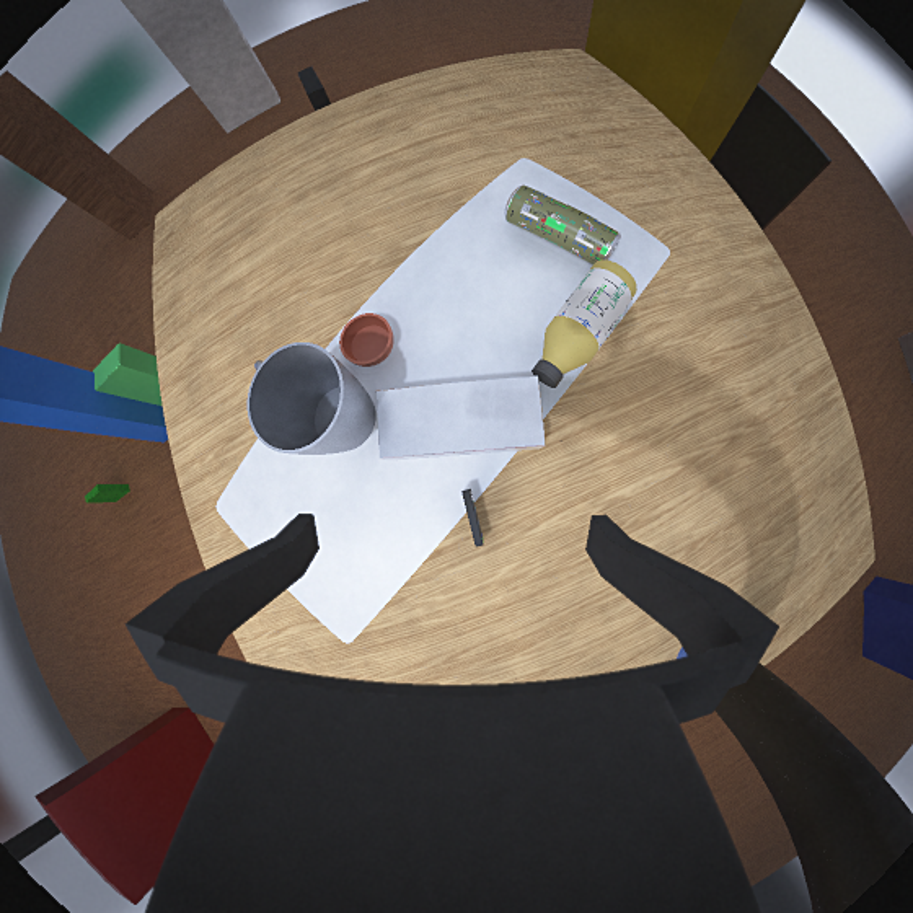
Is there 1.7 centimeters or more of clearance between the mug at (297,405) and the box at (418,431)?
no
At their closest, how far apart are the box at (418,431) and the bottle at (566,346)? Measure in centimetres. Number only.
0.6
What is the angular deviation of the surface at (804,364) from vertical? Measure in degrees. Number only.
90
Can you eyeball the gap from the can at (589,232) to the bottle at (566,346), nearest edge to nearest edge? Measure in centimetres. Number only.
0.7
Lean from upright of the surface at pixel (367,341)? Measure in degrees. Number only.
90
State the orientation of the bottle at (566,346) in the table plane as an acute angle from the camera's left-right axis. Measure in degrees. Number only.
53
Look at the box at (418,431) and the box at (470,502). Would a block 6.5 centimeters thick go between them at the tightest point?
no
